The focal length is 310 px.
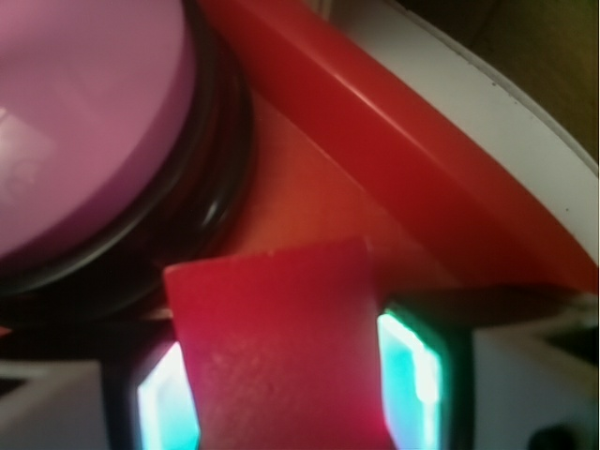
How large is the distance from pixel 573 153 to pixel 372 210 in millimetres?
67

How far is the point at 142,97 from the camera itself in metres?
0.04

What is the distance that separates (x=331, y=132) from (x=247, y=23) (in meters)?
0.03

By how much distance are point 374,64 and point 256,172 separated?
3.5 centimetres

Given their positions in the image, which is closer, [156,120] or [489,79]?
[156,120]

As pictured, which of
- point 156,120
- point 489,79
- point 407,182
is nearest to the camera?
point 156,120

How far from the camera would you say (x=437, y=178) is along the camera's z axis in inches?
2.34

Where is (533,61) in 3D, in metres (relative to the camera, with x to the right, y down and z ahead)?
(0.080, -0.054, 0.089)

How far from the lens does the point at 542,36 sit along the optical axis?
0.281 feet

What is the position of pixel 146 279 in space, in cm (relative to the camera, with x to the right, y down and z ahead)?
(-2.6, 0.9, 5.8)

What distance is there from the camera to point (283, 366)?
0.170 ft

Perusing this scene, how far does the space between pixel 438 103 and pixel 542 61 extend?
0.04 meters

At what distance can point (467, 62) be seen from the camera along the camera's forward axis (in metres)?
0.09

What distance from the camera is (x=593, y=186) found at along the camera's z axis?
0.262 feet

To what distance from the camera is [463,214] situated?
2.34 inches

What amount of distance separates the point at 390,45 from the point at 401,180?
0.05 meters

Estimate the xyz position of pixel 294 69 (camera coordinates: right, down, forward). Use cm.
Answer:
(0.2, -3.6, 6.8)

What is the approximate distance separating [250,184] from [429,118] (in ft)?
0.14

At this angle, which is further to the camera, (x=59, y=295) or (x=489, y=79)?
(x=489, y=79)

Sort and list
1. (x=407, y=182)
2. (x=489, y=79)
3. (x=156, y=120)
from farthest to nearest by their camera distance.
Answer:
(x=489, y=79) → (x=407, y=182) → (x=156, y=120)

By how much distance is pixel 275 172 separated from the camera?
0.248 feet

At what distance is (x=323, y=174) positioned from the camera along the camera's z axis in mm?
76
